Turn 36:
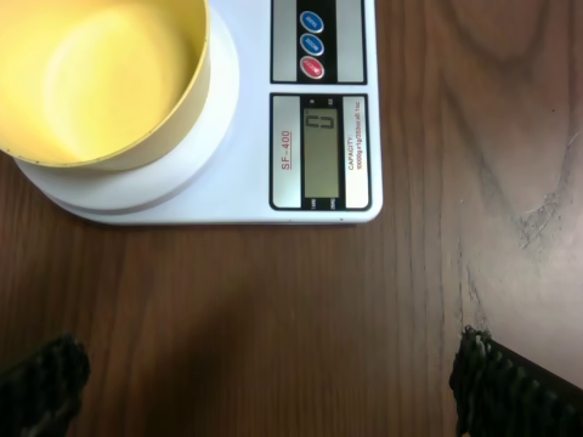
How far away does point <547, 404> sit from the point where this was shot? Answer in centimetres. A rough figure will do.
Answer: Looks like 7 centimetres.
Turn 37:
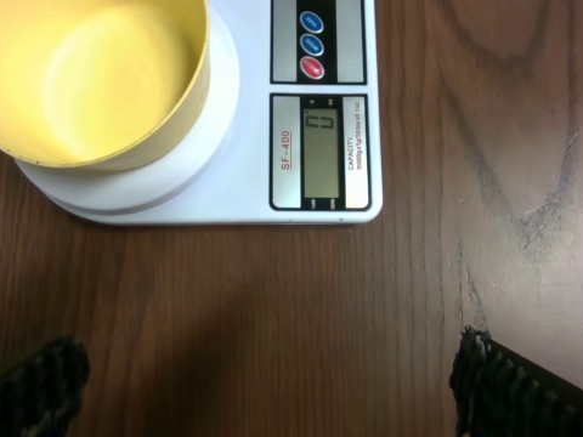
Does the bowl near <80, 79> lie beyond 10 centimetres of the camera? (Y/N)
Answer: Y.
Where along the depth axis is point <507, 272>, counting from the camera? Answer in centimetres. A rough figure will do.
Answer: Estimated at 22 centimetres.
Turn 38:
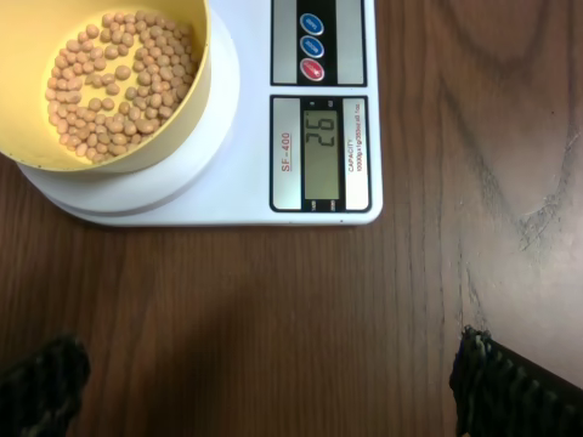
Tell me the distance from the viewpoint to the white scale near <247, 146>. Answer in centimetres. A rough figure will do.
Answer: The white scale near <247, 146> sits about 22 centimetres away.
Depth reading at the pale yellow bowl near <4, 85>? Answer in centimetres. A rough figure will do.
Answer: Estimated at 19 centimetres.
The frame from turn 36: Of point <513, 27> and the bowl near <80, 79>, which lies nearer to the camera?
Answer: That would be the bowl near <80, 79>.
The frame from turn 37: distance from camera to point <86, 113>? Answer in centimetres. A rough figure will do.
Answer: Close to 21 centimetres.
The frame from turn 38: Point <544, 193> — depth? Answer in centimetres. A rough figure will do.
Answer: Its depth is about 23 centimetres.
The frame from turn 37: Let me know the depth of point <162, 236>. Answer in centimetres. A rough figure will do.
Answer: I'd estimate 24 centimetres.
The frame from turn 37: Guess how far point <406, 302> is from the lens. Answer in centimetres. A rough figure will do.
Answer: The camera is 22 centimetres from point <406, 302>.
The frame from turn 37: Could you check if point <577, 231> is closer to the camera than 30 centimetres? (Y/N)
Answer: Y.
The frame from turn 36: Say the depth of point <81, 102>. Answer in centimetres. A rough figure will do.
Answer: It's 21 centimetres away.
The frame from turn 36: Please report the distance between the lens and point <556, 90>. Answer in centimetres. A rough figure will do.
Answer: It's 24 centimetres away.
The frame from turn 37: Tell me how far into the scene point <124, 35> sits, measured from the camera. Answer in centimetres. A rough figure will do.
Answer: Depth: 21 centimetres.
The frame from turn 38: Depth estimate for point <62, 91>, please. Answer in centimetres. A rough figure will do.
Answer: About 21 centimetres.
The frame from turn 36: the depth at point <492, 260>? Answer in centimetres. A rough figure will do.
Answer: Maybe 22 centimetres.
